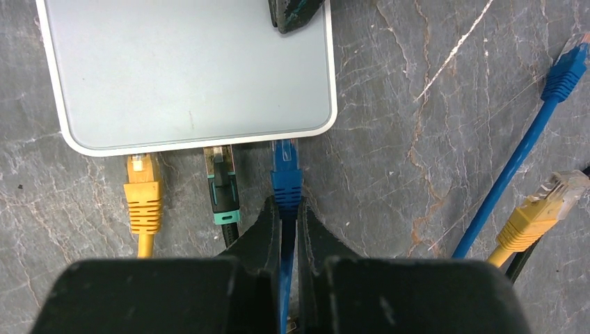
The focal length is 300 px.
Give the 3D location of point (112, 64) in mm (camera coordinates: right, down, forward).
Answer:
(-69, -39, 113)

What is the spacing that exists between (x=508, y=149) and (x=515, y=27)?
0.069 m

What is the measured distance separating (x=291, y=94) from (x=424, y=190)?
9.9cm

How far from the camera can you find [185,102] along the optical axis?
0.120 metres

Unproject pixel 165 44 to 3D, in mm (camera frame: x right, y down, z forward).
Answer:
(-50, -48, 116)

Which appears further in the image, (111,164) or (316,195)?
(316,195)

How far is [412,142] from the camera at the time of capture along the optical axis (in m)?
0.165

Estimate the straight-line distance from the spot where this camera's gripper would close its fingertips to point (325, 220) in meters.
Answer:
0.025

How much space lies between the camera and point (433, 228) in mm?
179

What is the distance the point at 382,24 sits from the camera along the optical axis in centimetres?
15.0

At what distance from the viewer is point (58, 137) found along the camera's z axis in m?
0.128

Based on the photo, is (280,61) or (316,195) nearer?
(280,61)

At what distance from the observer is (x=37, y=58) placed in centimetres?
12.1

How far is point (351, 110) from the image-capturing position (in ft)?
0.506

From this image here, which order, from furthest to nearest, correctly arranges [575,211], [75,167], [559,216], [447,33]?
[575,211], [447,33], [75,167], [559,216]

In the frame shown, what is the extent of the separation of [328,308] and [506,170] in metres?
0.185

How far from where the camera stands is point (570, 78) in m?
0.164

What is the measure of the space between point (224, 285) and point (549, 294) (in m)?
0.271

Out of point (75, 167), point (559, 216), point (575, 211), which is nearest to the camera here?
point (559, 216)

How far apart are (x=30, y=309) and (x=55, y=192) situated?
58 millimetres

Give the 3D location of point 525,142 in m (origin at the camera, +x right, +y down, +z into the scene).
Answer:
(0.133, -0.015, 0.170)

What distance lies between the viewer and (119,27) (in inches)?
4.37

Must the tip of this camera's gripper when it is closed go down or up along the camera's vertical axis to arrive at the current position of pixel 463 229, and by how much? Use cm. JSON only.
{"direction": "down", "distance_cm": 2.1}

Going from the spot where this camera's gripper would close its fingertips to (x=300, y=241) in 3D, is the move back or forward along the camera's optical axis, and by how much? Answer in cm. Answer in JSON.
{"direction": "back", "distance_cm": 6.1}

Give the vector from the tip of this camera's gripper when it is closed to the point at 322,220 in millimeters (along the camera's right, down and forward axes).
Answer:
(17, 11, 13)

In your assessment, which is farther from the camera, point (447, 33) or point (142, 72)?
point (447, 33)

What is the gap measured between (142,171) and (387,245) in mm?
135
